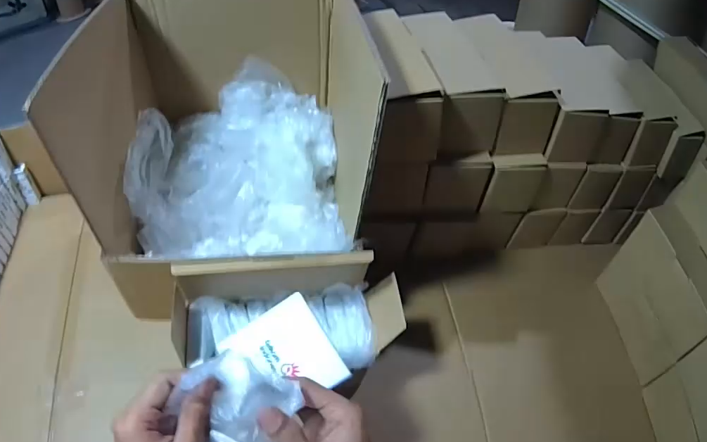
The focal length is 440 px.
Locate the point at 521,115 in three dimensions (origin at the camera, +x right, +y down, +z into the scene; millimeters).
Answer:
(245, -148, 569)

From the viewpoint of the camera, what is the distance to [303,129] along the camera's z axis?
2.045 feet

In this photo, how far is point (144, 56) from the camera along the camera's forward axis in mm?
560

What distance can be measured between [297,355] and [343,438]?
8.4 cm

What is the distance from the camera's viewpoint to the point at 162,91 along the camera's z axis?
619 mm

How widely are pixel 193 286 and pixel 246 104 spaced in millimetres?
296

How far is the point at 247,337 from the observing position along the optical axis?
0.353 meters

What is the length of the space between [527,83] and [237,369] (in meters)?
0.505

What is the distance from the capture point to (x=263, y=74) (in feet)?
2.055

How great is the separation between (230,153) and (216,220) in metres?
0.109

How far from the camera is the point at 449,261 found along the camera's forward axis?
72.0 centimetres

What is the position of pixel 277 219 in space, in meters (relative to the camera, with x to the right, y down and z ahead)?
(-0.106, -0.002, 0.599)

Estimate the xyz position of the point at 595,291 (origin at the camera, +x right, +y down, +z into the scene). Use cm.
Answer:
(46.3, 11.0, 71.2)

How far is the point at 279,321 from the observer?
1.168ft

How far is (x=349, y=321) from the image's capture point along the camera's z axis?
1.656 feet

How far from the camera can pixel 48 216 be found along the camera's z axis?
66.5 cm
